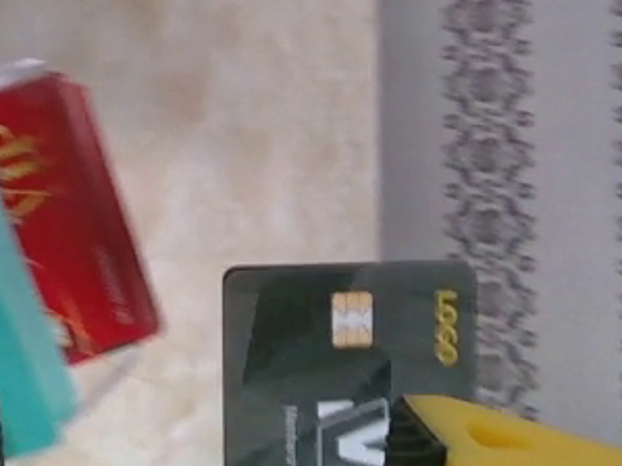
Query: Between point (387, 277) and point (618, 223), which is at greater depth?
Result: It would be point (618, 223).
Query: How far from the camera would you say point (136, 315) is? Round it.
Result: I'd say 0.24 m.
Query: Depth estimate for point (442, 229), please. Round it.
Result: That's 0.73 m.
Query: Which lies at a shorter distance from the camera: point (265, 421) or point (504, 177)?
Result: Point (265, 421).
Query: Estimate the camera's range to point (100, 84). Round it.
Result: Estimated at 0.34 m.
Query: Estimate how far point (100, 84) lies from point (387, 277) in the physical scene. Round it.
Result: About 0.21 m apart.
